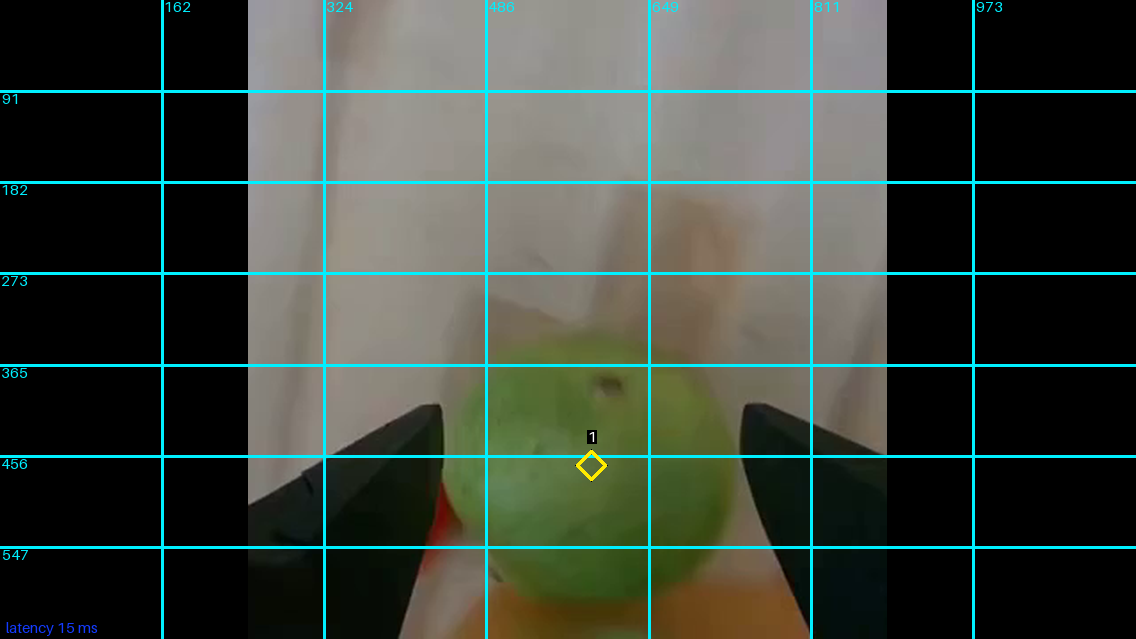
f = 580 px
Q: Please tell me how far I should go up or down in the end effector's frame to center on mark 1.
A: down: 1.9 cm
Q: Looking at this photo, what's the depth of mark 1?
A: 13.0 cm
